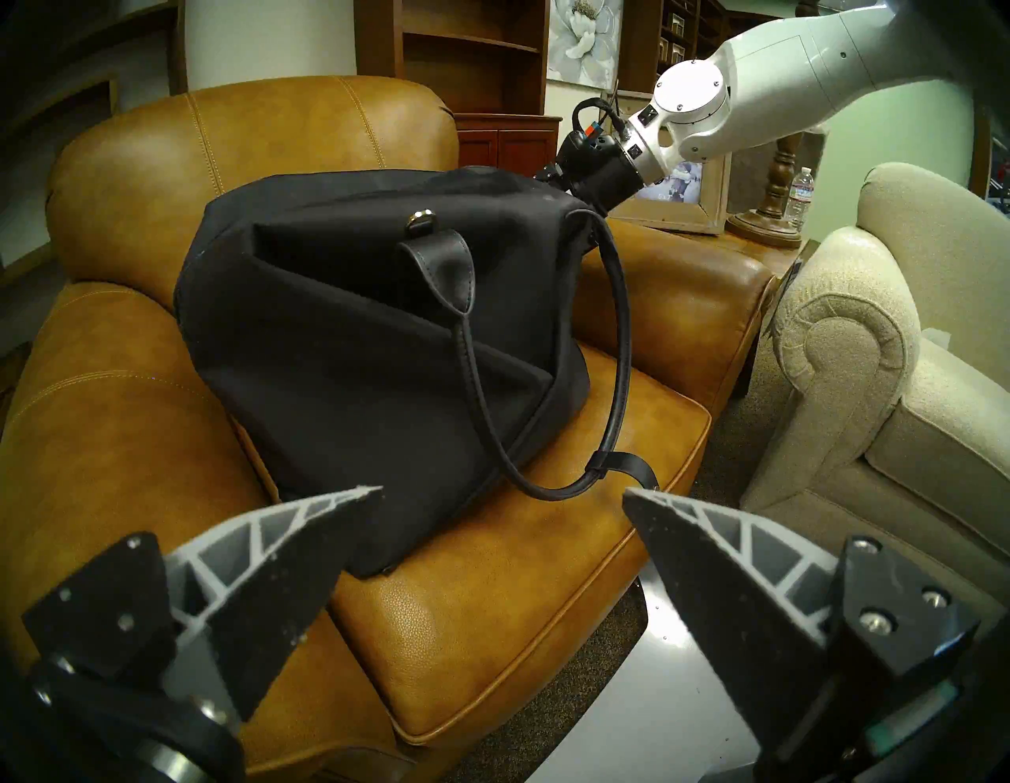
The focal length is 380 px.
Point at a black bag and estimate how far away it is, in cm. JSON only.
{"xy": [334, 322], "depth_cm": 21.0}
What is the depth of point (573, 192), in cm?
43.8
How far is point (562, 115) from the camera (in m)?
2.406
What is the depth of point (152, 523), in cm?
18.8
